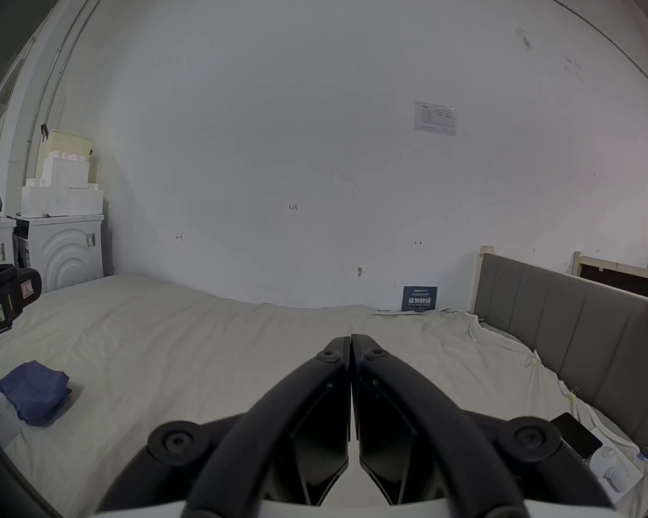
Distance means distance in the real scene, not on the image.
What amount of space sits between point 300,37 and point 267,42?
0.621 ft

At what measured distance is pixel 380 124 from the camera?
105.1 cm

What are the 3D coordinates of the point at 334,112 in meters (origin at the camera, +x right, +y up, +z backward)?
(0.038, 0.702, -1.058)

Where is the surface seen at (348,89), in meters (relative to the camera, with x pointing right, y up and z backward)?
(0.102, 0.833, -1.030)

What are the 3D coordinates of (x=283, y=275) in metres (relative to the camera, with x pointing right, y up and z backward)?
(-0.199, -0.080, -1.209)

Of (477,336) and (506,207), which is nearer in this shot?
(477,336)

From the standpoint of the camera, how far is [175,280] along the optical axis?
1276 mm

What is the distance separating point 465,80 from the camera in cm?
95.1

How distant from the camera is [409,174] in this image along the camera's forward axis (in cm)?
108.0

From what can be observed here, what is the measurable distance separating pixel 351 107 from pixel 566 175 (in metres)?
1.398

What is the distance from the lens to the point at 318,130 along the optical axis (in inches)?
42.57

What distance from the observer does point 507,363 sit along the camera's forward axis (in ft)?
1.925

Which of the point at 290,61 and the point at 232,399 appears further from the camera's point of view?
the point at 290,61

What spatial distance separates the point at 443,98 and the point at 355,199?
0.722 meters

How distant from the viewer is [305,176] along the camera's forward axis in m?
1.124

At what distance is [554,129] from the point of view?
92.1 cm

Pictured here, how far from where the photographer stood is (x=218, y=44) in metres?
1.025

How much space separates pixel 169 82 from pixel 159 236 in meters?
0.948

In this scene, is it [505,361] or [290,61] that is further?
[290,61]

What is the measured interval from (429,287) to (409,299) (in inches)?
4.74

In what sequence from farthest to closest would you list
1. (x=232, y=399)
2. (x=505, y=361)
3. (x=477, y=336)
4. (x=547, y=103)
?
(x=547, y=103) > (x=477, y=336) > (x=505, y=361) > (x=232, y=399)

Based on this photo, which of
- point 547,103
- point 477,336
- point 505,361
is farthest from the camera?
point 547,103

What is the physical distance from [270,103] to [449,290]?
1.324 meters
